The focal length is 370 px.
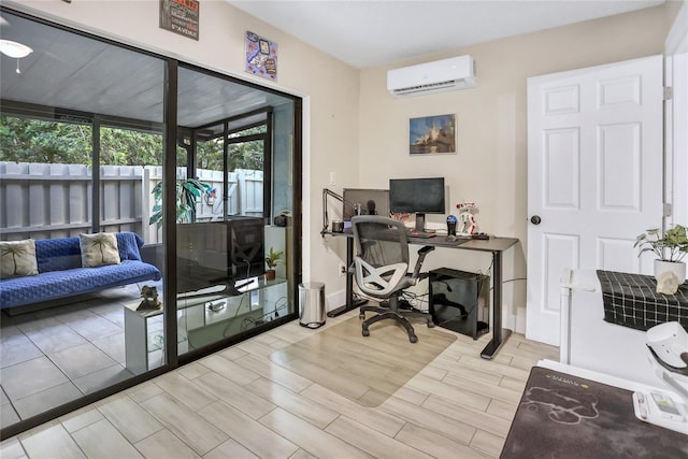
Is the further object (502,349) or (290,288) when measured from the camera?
(290,288)

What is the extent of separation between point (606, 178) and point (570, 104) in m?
0.60

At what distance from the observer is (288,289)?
3396 millimetres

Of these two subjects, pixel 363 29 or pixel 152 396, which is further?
pixel 363 29

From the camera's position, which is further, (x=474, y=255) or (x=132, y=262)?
(x=474, y=255)

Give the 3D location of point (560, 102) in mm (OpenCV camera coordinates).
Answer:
(1606, -940, 2754)

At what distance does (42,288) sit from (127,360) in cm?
64

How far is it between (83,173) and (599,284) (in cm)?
245

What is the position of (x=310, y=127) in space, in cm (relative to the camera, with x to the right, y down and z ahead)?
(-30, -91, 332)

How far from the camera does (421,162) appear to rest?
357 cm

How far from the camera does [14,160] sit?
1779 mm

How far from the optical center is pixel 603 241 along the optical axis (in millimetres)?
2629

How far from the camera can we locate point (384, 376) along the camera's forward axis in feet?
7.71

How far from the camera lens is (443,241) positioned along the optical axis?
284cm

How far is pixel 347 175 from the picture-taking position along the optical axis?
381 cm

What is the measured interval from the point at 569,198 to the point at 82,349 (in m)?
3.33

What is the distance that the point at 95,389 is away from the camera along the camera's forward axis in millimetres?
2094

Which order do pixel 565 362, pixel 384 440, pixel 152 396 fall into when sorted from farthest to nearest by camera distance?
pixel 152 396 → pixel 384 440 → pixel 565 362

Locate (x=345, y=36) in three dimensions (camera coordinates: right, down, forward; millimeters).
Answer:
(13, -1606, 3084)

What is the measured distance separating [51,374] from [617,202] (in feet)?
11.9

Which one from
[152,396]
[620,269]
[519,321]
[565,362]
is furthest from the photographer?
[519,321]

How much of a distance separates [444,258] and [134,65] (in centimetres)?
283

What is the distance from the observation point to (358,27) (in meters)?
2.93
